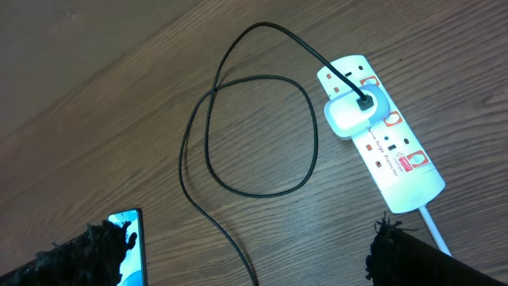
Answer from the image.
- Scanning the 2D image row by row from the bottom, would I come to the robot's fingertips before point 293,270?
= No
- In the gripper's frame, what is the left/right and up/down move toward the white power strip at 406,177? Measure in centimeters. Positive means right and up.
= 17.7, -8.8
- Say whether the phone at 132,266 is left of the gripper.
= Yes
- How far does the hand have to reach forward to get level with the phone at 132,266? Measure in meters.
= 0.232
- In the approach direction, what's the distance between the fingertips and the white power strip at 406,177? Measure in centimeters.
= 18.0
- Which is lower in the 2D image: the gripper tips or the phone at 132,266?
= The phone at 132,266
